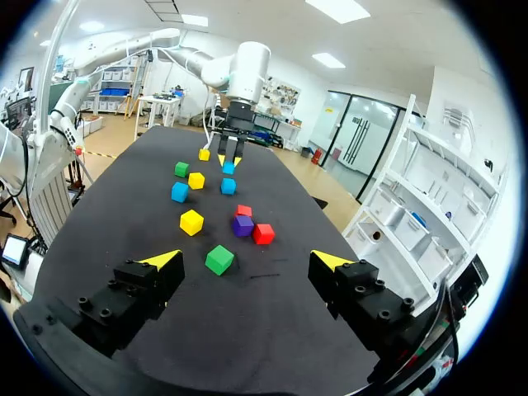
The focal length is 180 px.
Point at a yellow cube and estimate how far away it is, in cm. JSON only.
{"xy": [191, 222], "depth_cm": 28.3}
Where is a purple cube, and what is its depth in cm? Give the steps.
Position in the image: (242, 223)
Endpoints: (242, 215), (242, 236)
Span in the image = 236 - 215 = 21 px
Actual span ≈ 4.1 cm
Distance from the camera = focal length × actual span / span in the image = 180 × 4.1 / 21 = 35.1 cm
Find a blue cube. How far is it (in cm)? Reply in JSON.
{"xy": [180, 190], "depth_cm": 34.9}
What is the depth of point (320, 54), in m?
2.65
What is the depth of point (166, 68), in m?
3.21
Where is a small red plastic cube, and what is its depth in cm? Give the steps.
Position in the image: (262, 231)
Endpoints: (252, 234), (275, 234)
Span in the image = 275 - 252 = 23 px
Actual span ≈ 4.4 cm
Distance from the camera = focal length × actual span / span in the image = 180 × 4.4 / 23 = 34.4 cm
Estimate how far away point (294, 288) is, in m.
0.27
